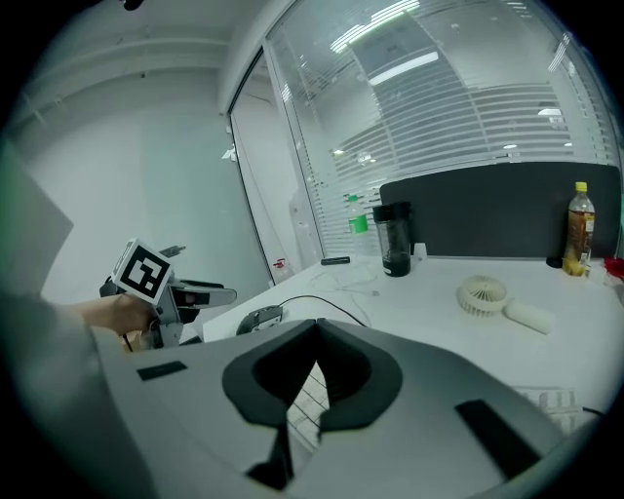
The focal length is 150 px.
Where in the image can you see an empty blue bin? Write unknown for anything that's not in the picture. unknown
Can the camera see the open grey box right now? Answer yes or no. no
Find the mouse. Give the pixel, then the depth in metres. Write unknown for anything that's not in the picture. (258,319), 0.290 m
